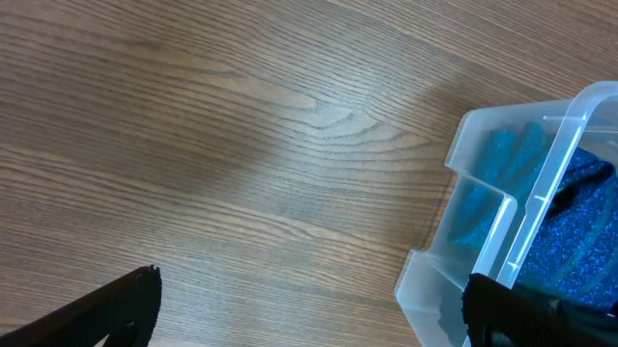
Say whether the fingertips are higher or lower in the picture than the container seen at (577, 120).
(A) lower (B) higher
A
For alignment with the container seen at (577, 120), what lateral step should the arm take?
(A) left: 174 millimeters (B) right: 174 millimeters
B
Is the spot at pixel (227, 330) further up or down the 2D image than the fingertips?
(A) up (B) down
B
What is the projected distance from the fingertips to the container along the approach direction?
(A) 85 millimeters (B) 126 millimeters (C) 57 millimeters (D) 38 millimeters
B
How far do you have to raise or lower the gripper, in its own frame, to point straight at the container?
up: 15 millimeters
